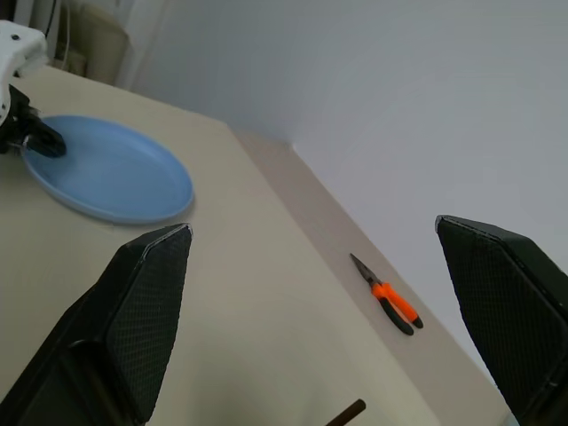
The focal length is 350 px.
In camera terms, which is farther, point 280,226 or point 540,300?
point 280,226

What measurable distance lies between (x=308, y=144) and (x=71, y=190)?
0.553 m

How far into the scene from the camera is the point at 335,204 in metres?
0.762

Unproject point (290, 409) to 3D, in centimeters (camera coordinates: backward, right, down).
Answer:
(-31.2, 0.9, 17.7)

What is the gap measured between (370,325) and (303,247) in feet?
0.487

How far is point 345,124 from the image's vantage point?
75.5 centimetres

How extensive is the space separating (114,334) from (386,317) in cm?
51.3

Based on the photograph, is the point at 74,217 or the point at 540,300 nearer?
the point at 540,300

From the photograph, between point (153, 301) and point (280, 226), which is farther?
point (280, 226)

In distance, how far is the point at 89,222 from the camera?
35.0cm

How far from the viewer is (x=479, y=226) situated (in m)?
0.085

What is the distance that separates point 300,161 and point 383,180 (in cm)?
22.2

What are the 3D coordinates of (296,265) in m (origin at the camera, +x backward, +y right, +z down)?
(-0.497, 0.024, 0.075)

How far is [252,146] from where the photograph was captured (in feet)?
2.531

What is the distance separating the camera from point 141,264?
0.070 meters

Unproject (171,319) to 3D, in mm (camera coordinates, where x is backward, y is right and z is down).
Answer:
(-84, -26, 26)

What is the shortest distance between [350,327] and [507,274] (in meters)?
0.407

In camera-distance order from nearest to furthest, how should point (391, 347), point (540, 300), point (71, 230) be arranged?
point (540, 300) → point (71, 230) → point (391, 347)

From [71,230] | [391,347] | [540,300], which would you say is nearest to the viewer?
[540,300]

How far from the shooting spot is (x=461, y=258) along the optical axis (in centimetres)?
8.8

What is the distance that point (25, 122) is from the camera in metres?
0.329

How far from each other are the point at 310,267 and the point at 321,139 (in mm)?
379

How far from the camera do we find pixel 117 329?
0.060 meters
